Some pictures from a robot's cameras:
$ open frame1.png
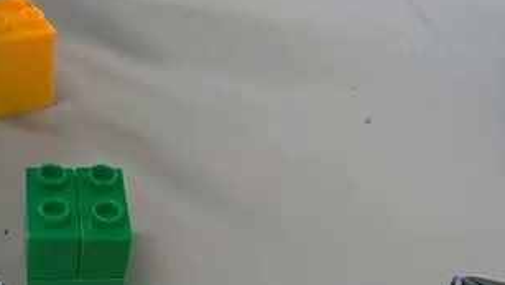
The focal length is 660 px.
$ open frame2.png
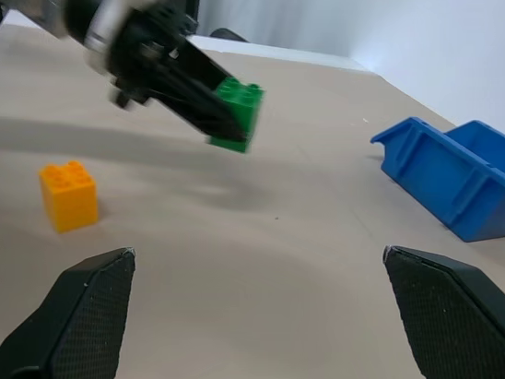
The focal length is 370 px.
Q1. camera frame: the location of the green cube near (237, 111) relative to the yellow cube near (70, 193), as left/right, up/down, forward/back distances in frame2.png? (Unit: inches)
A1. 4.6 in to the right; 2.4 in up; 0.6 in forward.

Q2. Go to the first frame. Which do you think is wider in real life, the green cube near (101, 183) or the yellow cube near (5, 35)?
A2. The yellow cube.

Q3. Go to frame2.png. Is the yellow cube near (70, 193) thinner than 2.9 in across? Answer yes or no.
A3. Yes.

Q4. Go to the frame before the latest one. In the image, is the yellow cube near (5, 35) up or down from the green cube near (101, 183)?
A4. Up.

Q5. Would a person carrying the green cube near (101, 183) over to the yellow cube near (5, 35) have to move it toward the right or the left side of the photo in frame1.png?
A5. Left.

